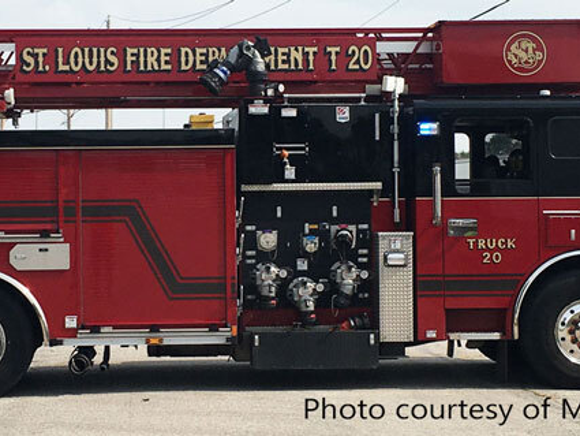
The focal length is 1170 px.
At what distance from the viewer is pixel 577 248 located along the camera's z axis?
10.8 meters

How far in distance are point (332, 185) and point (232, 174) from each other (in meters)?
0.93

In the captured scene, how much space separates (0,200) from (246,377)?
10.3 ft

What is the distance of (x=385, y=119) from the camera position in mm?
10825

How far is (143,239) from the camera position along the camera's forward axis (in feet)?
34.2

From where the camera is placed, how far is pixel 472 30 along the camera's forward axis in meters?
11.1

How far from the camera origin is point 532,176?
10.8 metres

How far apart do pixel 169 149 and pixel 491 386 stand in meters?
3.71

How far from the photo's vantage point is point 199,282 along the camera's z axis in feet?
34.3

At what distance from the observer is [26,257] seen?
10197mm

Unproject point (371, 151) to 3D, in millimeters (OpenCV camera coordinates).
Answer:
(750, -614, 10771)

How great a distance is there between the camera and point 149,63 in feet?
36.5

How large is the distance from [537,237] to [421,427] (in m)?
2.75

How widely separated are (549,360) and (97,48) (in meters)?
5.10

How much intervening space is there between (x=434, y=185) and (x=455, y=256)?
0.68 metres

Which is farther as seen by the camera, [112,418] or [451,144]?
[451,144]

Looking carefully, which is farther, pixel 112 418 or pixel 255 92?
pixel 255 92

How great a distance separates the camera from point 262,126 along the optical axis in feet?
35.2

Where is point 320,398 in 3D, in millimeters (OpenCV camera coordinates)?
(259, 1565, 10156)

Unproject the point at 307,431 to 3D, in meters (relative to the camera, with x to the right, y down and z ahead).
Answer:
(0.13, 1.56, 8.54)
